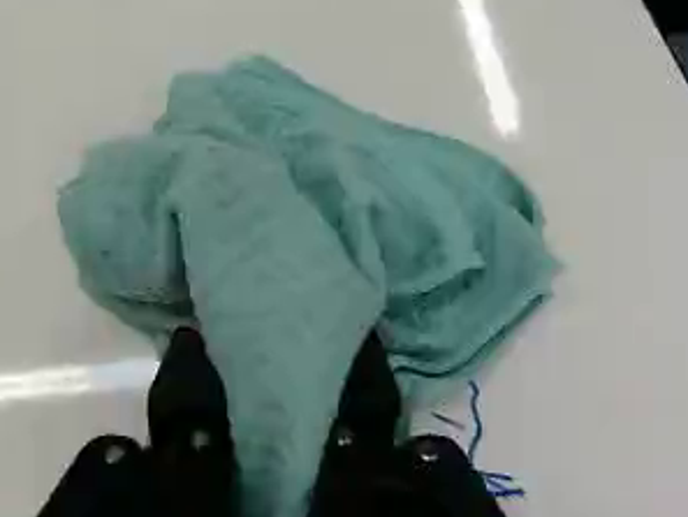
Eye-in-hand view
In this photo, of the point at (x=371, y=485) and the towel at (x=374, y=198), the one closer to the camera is the point at (x=371, y=485).
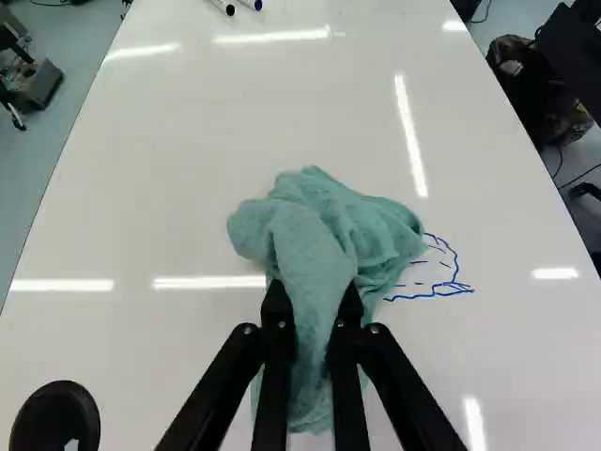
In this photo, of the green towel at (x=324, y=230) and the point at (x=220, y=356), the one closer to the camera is the point at (x=220, y=356).
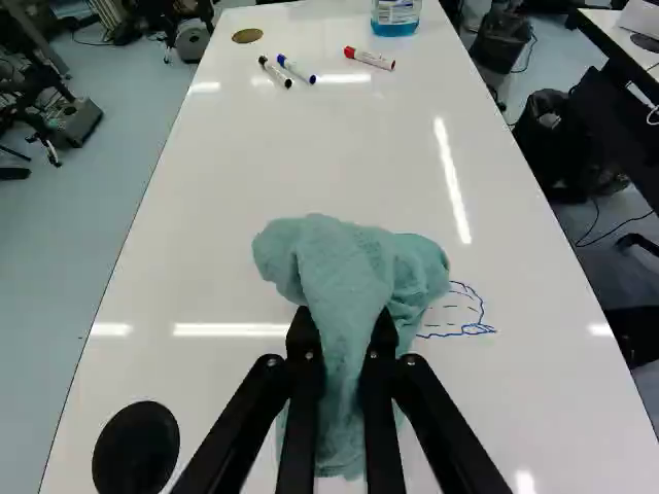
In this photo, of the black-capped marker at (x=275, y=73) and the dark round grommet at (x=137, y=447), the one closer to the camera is the dark round grommet.
